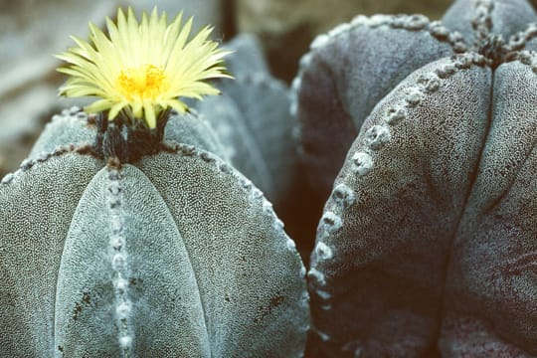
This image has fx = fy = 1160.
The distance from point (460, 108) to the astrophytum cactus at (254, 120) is 0.152 m.
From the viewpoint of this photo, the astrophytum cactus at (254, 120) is 0.496 m away.
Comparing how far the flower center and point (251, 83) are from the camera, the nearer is the flower center.
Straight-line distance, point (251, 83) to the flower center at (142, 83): 0.161 m.
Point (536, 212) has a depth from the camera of 0.353 m.
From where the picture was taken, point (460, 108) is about 0.358 m away.
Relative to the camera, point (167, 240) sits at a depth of 0.343 m.
